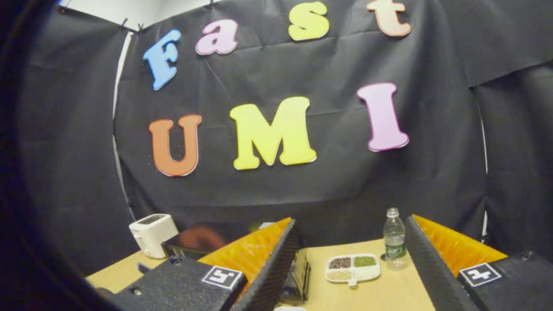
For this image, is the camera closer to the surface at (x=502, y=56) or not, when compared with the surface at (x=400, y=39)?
Yes
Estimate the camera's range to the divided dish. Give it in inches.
21.4
